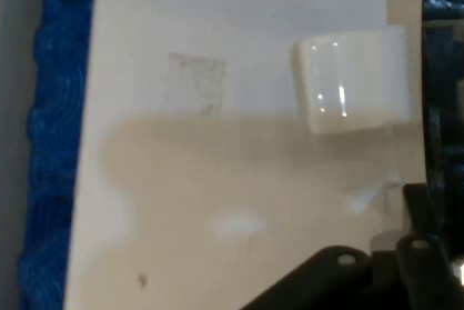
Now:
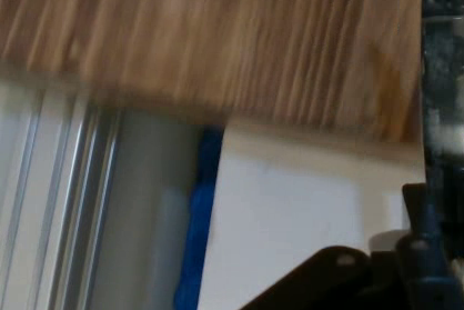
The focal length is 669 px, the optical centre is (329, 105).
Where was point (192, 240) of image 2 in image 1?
out of view
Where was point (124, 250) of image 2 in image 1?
out of view
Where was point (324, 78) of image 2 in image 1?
out of view
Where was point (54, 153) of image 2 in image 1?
out of view
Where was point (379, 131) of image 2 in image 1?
out of view
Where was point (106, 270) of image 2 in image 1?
out of view
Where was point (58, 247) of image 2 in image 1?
out of view
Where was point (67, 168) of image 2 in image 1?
out of view
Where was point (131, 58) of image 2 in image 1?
out of view
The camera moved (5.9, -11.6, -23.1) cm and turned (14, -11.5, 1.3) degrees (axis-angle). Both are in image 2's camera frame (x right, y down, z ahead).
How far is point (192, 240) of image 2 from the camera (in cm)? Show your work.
Same point in image 1: out of view, so can't triangulate
Depth by eye ≈ 72.3 cm
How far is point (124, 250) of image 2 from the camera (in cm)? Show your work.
Same point in image 1: out of view, so can't triangulate
Depth by eye ≈ 61.9 cm
